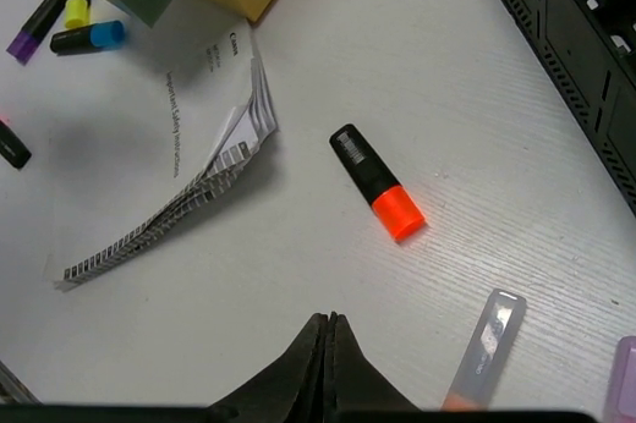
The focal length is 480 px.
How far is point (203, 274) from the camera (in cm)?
40.3
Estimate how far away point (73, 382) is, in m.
0.425
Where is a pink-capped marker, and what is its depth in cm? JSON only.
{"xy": [634, 388], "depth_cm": 26.0}
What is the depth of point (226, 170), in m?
0.369
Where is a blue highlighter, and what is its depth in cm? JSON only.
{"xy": [103, 36], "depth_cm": 50.9}
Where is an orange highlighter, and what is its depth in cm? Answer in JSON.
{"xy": [378, 185], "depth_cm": 34.8}
